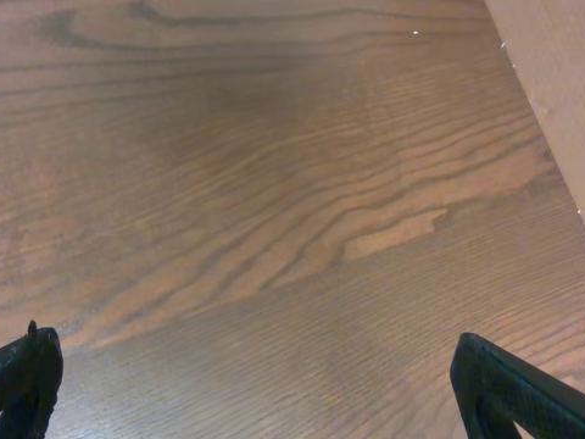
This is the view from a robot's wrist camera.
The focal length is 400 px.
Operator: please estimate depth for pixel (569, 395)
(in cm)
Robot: 7.0 centimeters
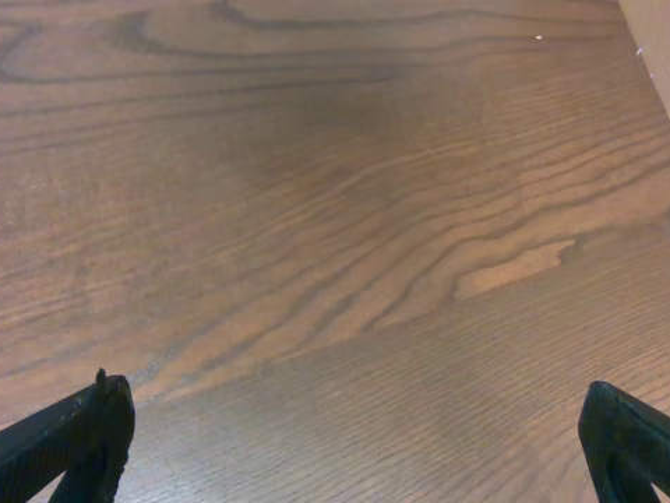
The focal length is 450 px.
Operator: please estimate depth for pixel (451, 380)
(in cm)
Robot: 33.9 centimeters
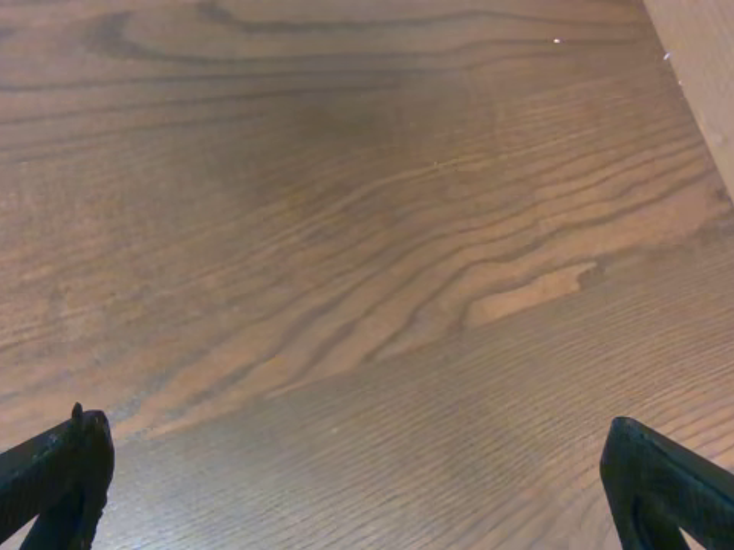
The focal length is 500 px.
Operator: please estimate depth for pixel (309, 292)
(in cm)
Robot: 33.7 centimeters
